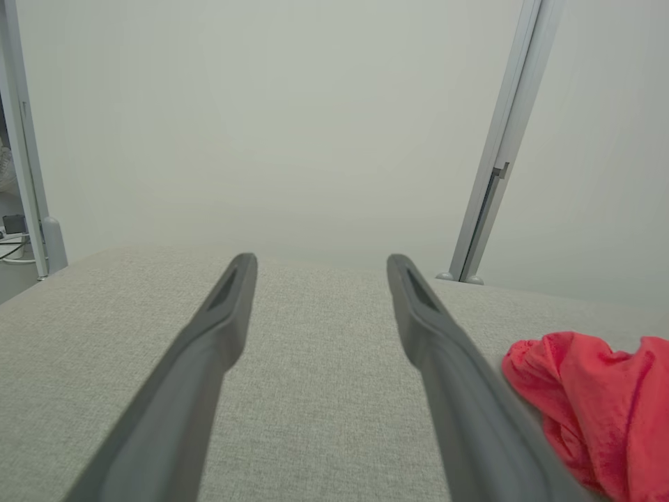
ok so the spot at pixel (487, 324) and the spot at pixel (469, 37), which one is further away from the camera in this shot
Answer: the spot at pixel (469, 37)
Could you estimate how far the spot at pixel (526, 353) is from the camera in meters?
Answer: 0.278 m
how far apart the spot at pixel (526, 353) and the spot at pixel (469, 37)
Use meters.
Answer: 0.572 m
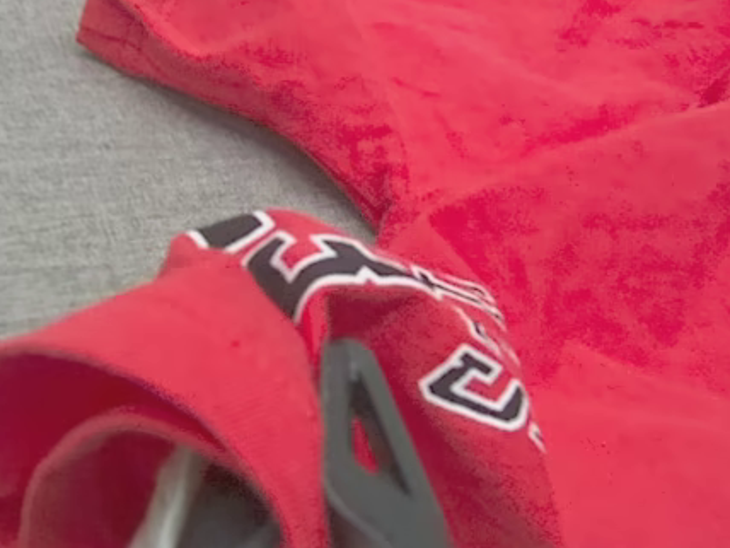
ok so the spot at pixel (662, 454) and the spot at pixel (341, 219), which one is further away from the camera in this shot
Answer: the spot at pixel (341, 219)
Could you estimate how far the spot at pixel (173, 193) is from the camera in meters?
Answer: 0.189 m
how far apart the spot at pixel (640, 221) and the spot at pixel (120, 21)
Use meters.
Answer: 0.134 m
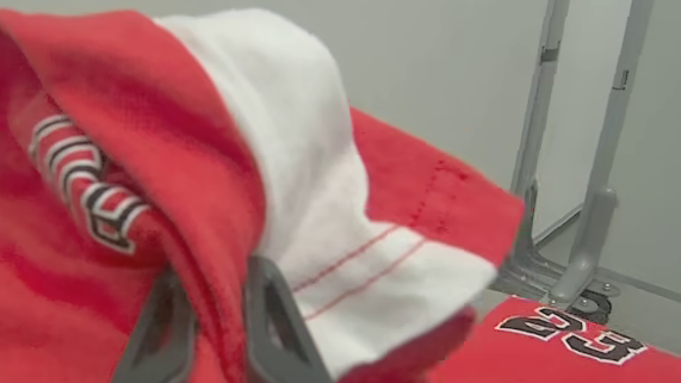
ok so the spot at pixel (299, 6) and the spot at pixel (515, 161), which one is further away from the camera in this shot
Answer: the spot at pixel (515, 161)
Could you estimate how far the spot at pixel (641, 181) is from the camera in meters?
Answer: 0.976 m
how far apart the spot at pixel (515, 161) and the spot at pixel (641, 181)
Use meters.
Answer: 0.199 m
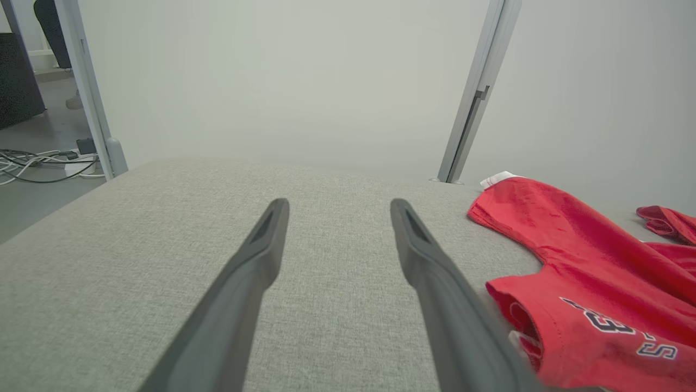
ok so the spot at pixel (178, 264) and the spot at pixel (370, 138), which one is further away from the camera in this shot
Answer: the spot at pixel (370, 138)
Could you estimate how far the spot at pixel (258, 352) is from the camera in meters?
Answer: 0.183 m
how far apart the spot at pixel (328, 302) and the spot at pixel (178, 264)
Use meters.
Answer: 0.142 m
